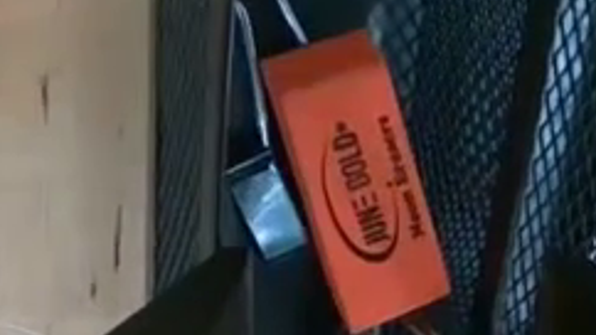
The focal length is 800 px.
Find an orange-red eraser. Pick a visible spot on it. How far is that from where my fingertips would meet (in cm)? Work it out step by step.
Where the fingertips would meet: at (404, 280), depth ≈ 10.9 cm
Orange-red eraser: at (355, 217), depth ≈ 14.1 cm
Forward = object depth - fingertip depth = 14.1 - 10.9 = 3.2 cm
Right of the fingertips ≈ -0.5 cm
Down from the fingertips ≈ -0.6 cm
Total distance = sqrt(forward^2 + right^2 + down^2) = sqrt(3.2^2 + (-0.5)^2 + (-0.6)^2) = 3.3 cm
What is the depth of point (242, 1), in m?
0.134
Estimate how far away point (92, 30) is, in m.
0.128
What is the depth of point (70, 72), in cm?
12.9
